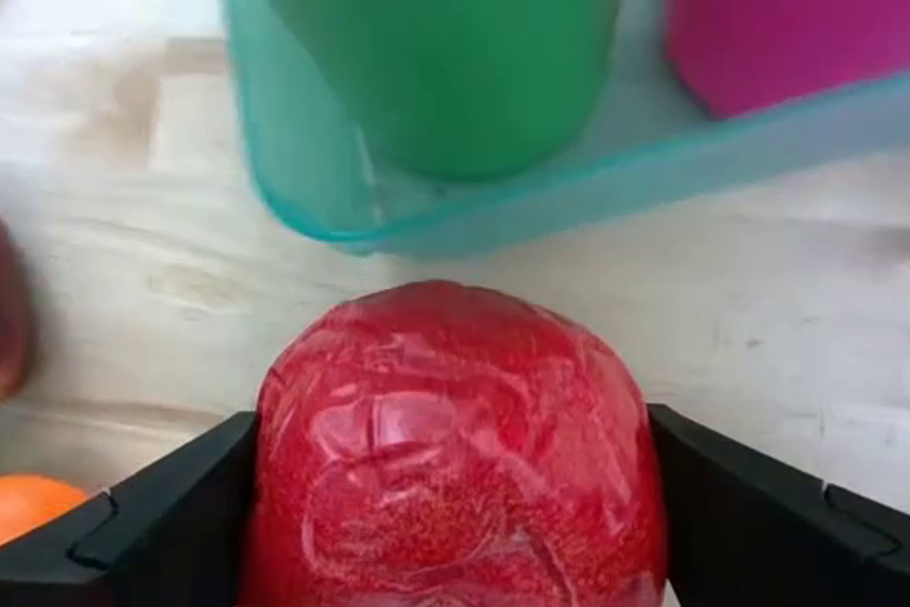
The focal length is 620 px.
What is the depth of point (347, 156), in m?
0.16
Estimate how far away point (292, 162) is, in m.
0.12
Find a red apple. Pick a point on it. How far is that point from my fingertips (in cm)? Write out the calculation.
Where the fingertips would meet: at (462, 447), depth ≈ 10.9 cm
Red apple: at (457, 545), depth ≈ 7.8 cm
Ahead = object depth - fingertip depth = 7.8 - 10.9 = -3.1 cm
Right of the fingertips ≈ -0.4 cm
Down from the fingertips ≈ 0.7 cm
Total distance = sqrt(ahead^2 + right^2 + down^2) = sqrt((-3.1)^2 + (-0.4)^2 + 0.7^2) = 3.2 cm
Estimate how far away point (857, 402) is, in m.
0.15
